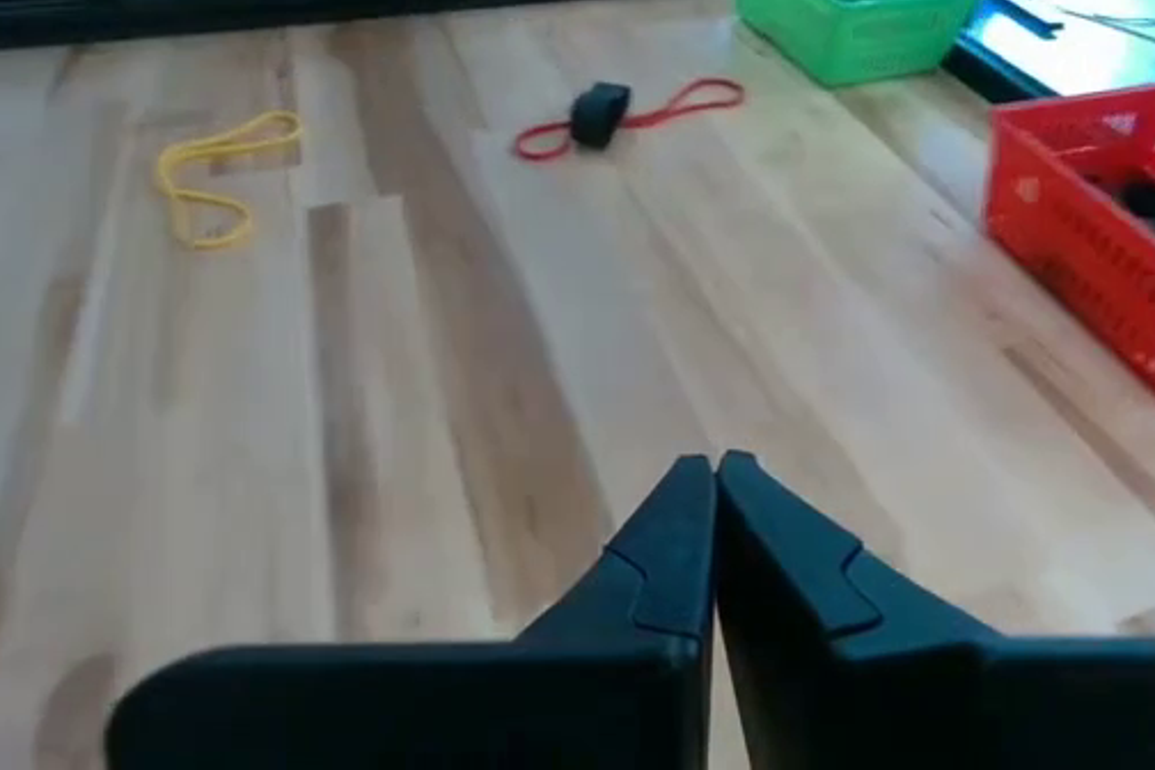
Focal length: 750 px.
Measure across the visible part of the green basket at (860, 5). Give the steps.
Actual size: about 15.2 cm
Edges: (739, 16), (968, 16)
Apparent size = 968 - 739 = 229 px
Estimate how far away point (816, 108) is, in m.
0.45
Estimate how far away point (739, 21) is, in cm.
53.6
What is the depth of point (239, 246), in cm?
33.1
